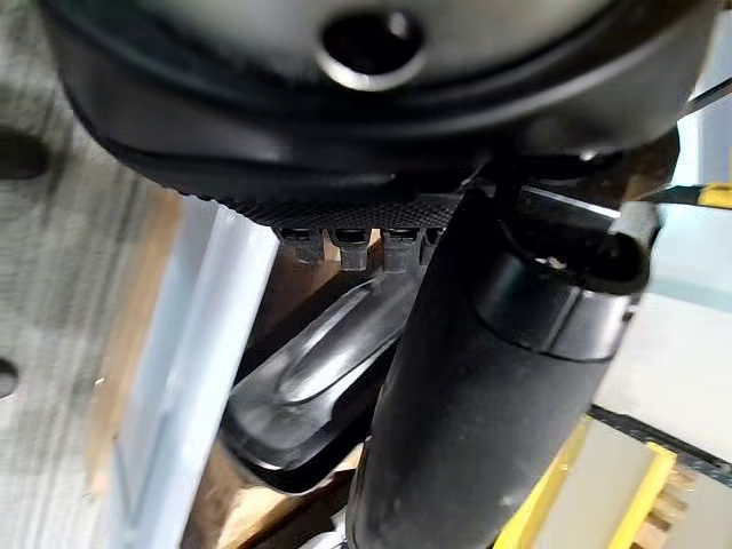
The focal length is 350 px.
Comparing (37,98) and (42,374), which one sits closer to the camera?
(37,98)

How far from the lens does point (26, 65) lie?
16.21 inches

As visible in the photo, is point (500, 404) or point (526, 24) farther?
point (500, 404)

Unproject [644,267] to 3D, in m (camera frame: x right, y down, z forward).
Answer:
(0.047, -0.004, 0.062)

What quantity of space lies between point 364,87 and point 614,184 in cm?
4.5

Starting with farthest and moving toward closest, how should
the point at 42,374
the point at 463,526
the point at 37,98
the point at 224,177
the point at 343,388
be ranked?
the point at 42,374, the point at 37,98, the point at 343,388, the point at 463,526, the point at 224,177

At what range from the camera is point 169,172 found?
0.193ft

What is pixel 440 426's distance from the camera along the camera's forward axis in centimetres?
7.6

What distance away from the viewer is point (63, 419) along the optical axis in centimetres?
53.7

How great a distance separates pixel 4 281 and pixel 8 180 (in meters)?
0.135

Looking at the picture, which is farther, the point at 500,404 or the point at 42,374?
the point at 42,374

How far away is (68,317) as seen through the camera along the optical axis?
0.508 meters

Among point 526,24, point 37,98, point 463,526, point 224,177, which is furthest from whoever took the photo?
point 37,98

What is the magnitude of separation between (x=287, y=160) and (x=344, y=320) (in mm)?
233

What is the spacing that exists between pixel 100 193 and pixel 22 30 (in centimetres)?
20.5

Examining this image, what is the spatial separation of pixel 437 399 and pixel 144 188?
1.974 ft

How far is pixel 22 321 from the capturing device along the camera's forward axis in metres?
0.477

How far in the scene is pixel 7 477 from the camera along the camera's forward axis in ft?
1.669

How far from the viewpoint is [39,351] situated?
1.634 feet

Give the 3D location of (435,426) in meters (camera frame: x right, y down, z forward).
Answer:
(0.012, 0.030, 0.076)

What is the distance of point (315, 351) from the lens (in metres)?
0.276

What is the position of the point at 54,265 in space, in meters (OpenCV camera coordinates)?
(-0.459, -0.034, 0.482)
